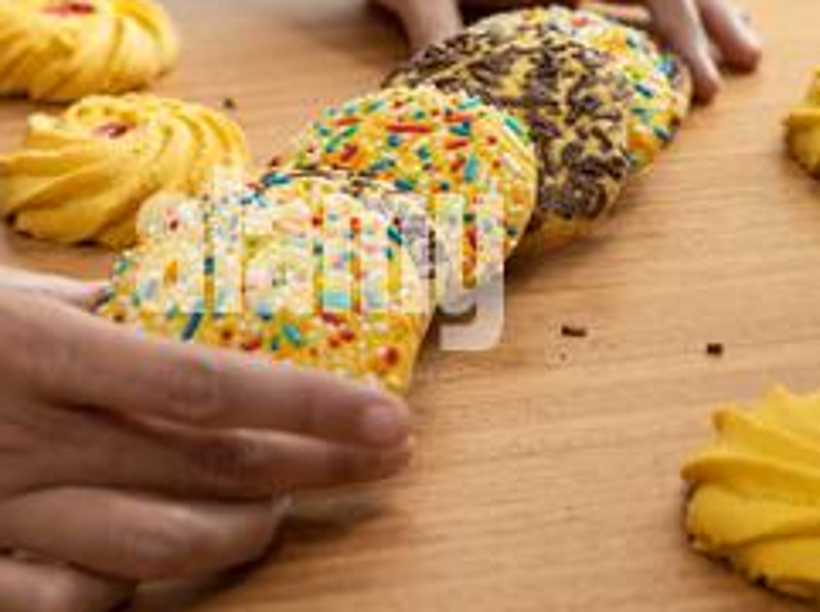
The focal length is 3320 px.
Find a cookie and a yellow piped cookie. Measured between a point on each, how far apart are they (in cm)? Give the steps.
Cookie: at (277, 280), depth ≈ 74.8 cm
Yellow piped cookie: at (110, 164), depth ≈ 86.0 cm
Offset across the image ≈ 5.4 cm
Depth offset = 86.0 - 74.8 = 11.2 cm
Total distance = √(offset across the image² + depth offset²) = √(5.4² + 11.2²) = 12.4 cm
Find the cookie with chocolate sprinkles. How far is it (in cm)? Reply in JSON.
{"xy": [549, 110], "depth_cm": 85.5}
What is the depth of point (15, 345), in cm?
68.9
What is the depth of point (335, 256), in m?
0.76
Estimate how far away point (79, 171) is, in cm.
85.5
